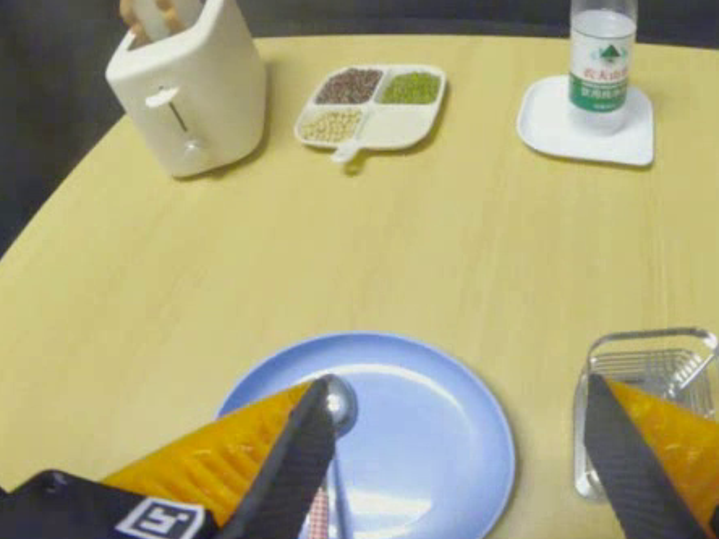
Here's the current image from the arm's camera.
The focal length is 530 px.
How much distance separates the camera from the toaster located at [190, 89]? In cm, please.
47.7 cm.
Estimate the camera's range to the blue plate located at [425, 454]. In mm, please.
331 mm.
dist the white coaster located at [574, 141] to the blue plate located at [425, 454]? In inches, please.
13.8 in.
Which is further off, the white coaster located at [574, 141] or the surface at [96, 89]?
The surface at [96, 89].
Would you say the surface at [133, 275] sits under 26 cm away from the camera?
No.
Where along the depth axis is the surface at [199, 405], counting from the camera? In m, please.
0.396 m.
